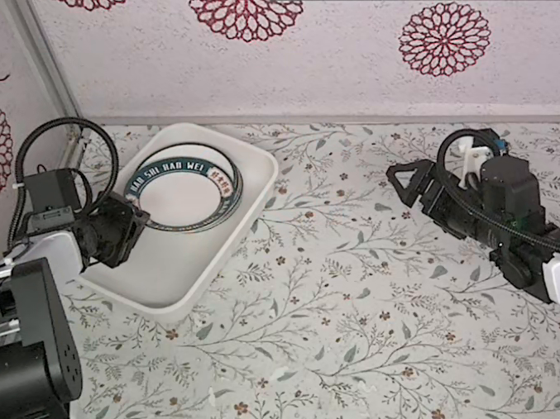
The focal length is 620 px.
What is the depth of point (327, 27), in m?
1.130
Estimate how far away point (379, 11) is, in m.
1.108
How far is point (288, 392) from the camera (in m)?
0.895
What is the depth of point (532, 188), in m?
0.700
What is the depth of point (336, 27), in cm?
113.1
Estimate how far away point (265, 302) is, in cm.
98.8
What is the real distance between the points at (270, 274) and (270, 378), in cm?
17.8
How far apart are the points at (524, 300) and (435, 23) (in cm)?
51.7
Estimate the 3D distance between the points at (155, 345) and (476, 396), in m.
0.486
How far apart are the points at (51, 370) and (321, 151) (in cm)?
75.2
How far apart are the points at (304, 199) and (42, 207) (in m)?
0.466
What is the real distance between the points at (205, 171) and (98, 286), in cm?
27.1
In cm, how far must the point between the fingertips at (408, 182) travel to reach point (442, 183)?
11.1
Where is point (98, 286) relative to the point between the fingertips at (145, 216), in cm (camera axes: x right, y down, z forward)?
-4.7, 10.1, -7.5
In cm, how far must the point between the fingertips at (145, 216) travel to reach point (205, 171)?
14.1
